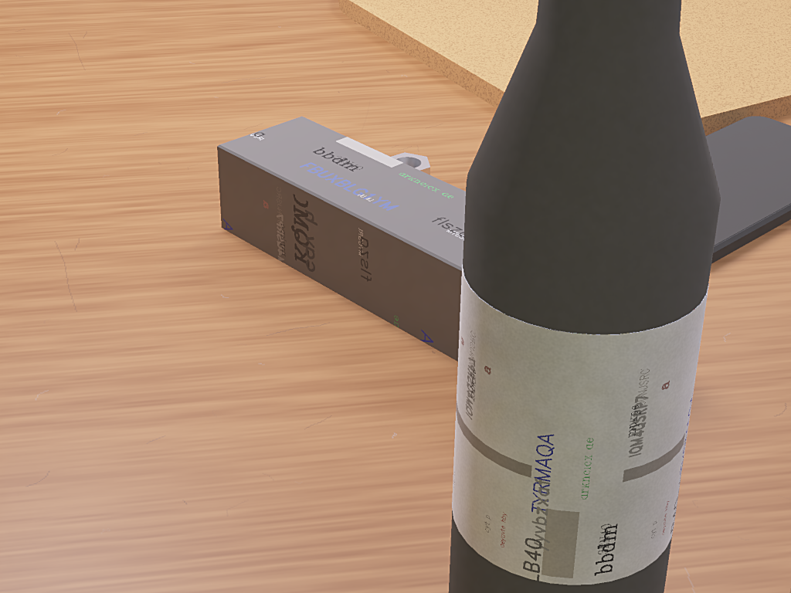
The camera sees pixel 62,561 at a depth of 43 centimetres.
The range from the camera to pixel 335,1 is 87 centimetres.
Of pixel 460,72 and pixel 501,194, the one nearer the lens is pixel 501,194.
